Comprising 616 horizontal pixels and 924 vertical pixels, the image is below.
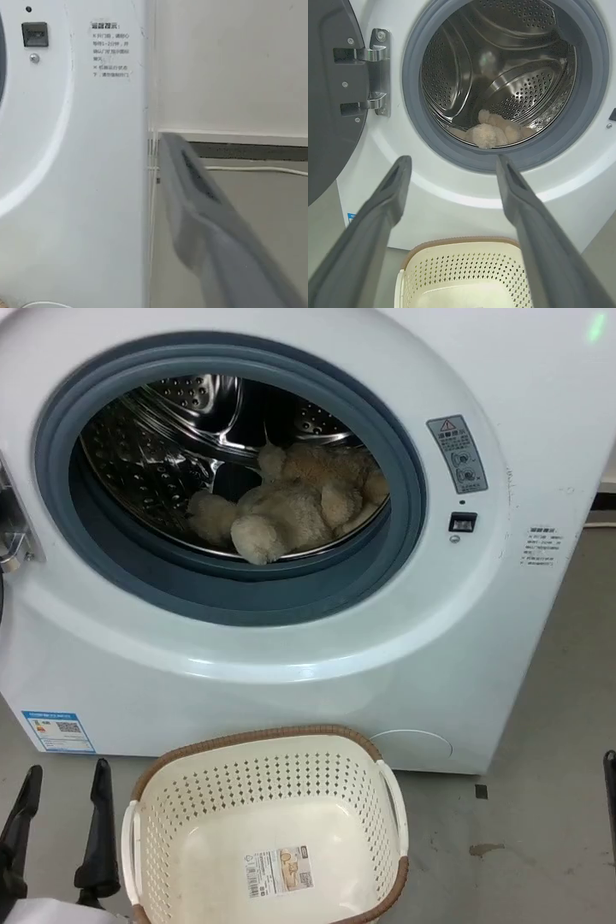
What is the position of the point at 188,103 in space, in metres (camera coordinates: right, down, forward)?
(0.074, -0.119, 0.958)

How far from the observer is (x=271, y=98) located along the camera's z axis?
36.99 inches

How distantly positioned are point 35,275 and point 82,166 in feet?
0.597

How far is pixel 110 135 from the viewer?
386mm

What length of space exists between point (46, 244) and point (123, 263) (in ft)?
0.301

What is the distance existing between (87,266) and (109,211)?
91 mm

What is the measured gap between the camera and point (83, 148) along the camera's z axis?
1.294ft

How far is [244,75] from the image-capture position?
0.922 metres

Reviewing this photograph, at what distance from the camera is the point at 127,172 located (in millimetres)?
406

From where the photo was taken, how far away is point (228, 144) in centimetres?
99.8

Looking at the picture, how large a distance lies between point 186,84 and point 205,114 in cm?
8.5

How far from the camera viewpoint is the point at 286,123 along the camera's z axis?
963 mm

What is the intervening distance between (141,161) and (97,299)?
215 millimetres

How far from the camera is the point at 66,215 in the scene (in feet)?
1.441

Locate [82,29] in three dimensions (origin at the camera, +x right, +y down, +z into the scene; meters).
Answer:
(-0.059, -0.106, 0.337)

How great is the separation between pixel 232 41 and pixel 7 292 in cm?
65.9

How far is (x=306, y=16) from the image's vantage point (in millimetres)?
852

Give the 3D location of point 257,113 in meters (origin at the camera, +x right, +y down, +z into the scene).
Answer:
(0.222, -0.092, 0.962)
